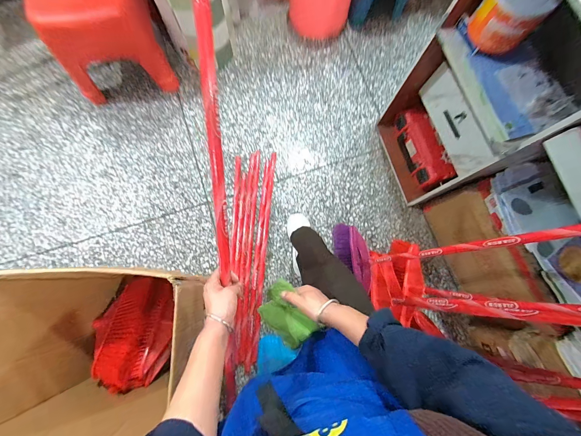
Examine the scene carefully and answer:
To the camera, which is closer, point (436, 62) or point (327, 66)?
point (436, 62)

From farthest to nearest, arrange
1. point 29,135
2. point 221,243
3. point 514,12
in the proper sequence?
point 29,135 → point 514,12 → point 221,243

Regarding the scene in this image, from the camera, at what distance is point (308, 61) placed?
3.717 feet

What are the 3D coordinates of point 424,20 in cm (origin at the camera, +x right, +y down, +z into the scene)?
(58.7, -86.4, 114.7)

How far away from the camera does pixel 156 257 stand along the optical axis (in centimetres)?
100.3

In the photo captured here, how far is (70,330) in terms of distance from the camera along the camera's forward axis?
2.505 feet

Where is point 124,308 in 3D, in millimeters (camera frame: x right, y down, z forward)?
(-519, 282, 816)

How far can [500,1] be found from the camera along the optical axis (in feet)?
1.75

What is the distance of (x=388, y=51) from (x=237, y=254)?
1.08 m

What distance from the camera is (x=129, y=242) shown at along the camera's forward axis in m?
1.01

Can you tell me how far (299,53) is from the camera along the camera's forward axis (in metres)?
1.14

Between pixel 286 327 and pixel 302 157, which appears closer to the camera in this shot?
pixel 286 327

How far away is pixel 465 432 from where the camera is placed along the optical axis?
0.784 feet

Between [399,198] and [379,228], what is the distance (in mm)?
146

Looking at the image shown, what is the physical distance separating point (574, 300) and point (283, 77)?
4.019 ft

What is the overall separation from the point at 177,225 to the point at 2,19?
43.94 inches

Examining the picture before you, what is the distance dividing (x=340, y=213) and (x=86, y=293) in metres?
0.90

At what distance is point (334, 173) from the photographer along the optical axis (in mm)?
1082

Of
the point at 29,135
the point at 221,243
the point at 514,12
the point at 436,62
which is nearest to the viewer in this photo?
the point at 221,243

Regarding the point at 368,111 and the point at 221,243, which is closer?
the point at 221,243

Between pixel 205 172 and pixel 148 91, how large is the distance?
0.42 metres

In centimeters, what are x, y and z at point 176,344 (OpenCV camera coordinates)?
(-23.1, 25.5, 53.0)

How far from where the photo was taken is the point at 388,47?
1134mm
